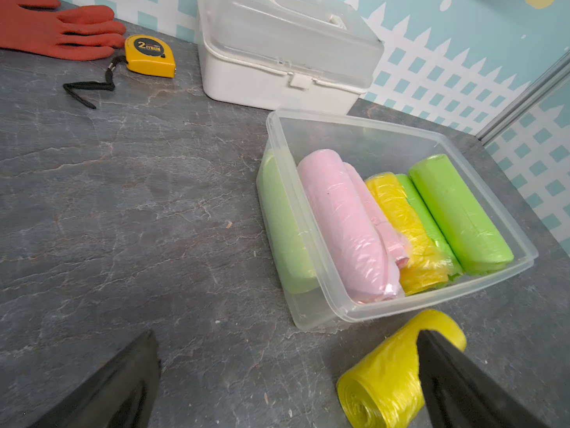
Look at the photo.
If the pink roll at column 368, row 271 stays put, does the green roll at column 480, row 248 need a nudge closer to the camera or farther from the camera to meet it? closer
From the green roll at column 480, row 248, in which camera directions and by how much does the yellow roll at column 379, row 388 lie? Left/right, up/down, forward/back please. 14.9 centimetres to the left / 7.9 centimetres down / 9.9 centimetres back
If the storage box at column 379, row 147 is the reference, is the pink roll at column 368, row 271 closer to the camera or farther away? closer
